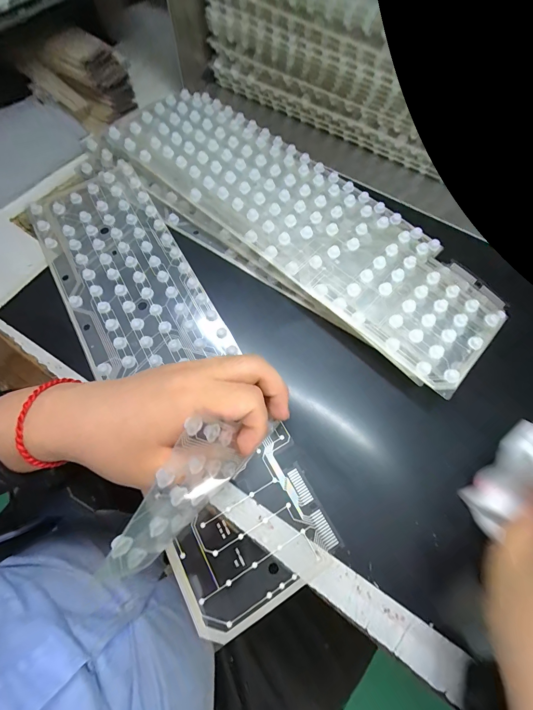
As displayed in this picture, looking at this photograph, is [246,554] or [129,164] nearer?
[246,554]

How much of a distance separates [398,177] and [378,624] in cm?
43.3

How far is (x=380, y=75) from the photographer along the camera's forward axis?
12.52 inches

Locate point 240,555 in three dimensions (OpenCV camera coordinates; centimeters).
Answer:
(-1.7, 13.2, 21.6)

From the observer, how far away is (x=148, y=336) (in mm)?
275

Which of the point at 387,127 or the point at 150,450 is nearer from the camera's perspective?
the point at 150,450

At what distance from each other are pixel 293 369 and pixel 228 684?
33.6 cm

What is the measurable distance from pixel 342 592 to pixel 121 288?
0.952 ft

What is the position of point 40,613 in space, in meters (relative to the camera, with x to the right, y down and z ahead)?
(-0.149, 0.171, 0.216)

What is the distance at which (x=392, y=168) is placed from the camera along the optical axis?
0.387 metres

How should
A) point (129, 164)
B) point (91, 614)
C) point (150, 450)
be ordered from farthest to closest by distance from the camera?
point (129, 164) > point (91, 614) > point (150, 450)

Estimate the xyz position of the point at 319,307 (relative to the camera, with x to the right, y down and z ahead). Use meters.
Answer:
(0.048, -0.042, 0.292)

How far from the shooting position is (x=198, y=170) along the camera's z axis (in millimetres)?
321

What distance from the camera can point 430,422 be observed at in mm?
273

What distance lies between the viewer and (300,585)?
0.694 feet

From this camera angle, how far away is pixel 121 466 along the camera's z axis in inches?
7.43

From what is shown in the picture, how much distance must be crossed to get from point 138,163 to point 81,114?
121mm

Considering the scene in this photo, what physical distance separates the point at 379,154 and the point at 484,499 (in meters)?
0.369

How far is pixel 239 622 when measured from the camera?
20.1cm

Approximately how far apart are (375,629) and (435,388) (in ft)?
0.532

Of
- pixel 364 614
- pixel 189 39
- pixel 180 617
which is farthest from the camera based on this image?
pixel 189 39

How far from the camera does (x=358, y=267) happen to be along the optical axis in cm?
28.3

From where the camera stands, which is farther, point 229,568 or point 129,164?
point 129,164
